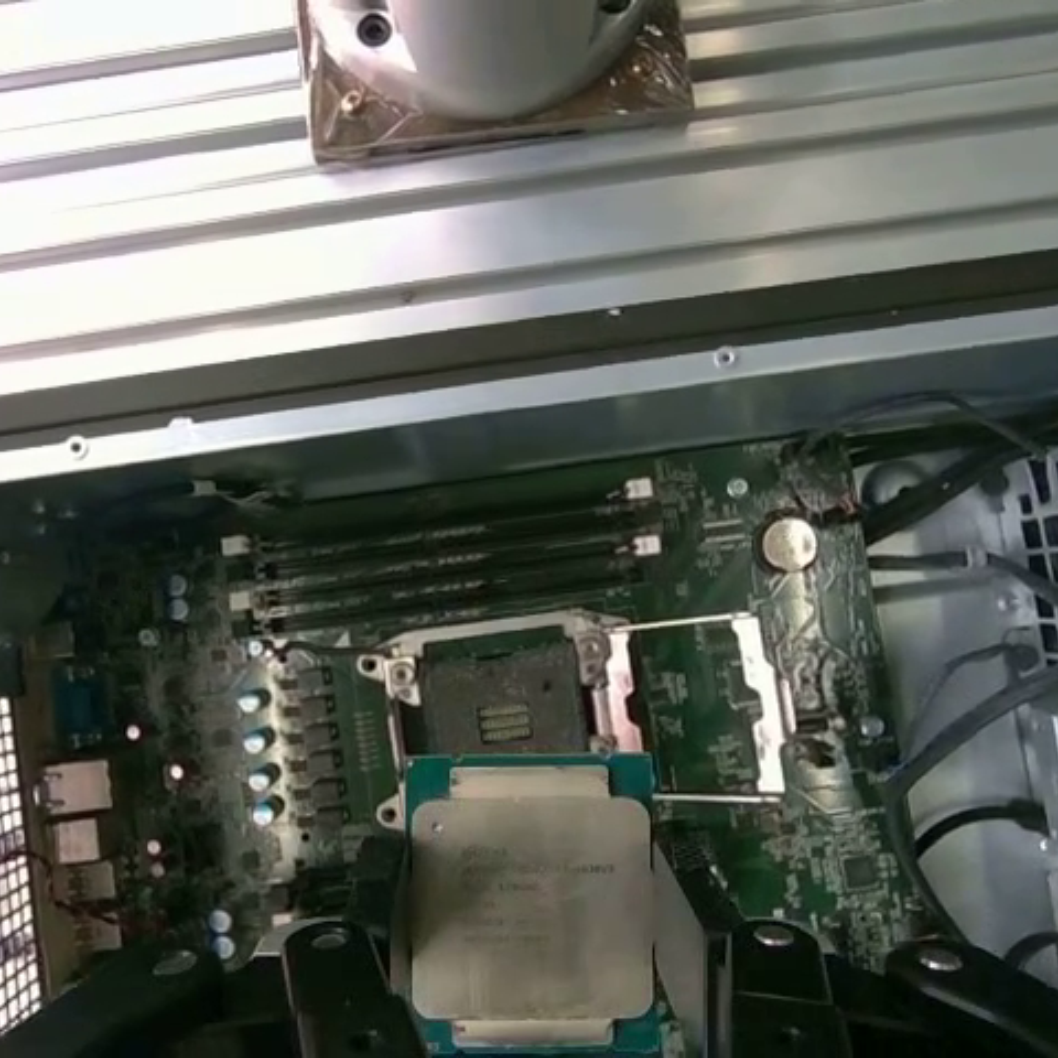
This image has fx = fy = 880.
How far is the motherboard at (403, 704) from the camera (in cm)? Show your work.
Real size ≈ 30.6 cm
Opposite edges: (54, 704), (887, 704)
Apparent size = 887 − 54 = 833 px
Depth = focal length × real size / apparent size = 880 × 30.6 / 833 = 32.3 cm
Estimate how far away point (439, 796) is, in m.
0.158
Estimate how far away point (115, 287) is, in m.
0.366
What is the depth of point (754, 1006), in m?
0.097
